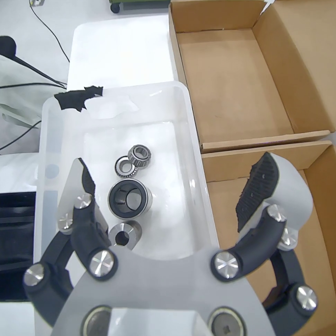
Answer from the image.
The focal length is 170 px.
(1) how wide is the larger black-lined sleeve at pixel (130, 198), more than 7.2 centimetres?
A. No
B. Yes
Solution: A
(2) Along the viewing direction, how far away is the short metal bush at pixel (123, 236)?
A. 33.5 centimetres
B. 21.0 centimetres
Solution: B
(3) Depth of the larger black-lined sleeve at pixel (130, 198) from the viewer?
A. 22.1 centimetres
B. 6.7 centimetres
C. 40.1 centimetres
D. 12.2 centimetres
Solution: A
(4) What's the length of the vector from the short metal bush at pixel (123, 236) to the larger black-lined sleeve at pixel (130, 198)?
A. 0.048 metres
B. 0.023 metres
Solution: A
